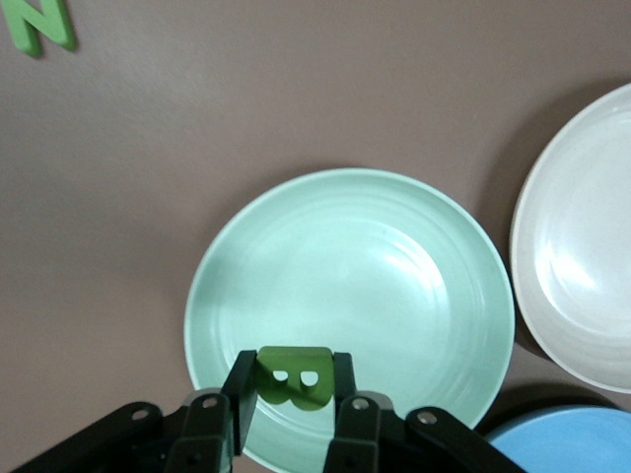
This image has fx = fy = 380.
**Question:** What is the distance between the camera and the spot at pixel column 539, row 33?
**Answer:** 0.235 m

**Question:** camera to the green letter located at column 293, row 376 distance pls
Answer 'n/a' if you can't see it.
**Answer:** 0.148 m

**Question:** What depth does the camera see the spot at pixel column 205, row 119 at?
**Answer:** 0.230 m

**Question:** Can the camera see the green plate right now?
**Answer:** yes

